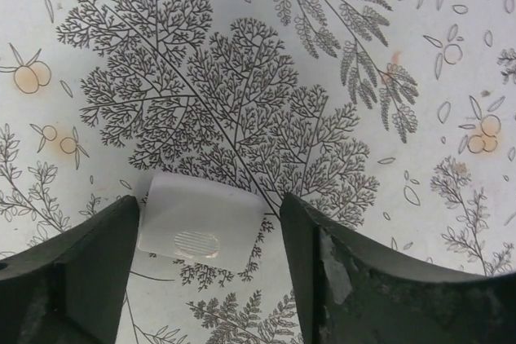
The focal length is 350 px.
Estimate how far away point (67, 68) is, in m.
0.140
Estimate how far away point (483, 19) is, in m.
0.144
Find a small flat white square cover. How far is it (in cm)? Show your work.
Pixel: (200, 221)
Endpoints: (193, 261), (211, 181)
Size in pixels = √((211 − 193)² + (261 − 181)²) = 82 px
Physical size ≈ 3.6 cm
Depth = focal length × physical size ÷ size in pixels = 350 × 3.6 ÷ 82 = 15.4 cm
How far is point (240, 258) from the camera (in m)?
0.152
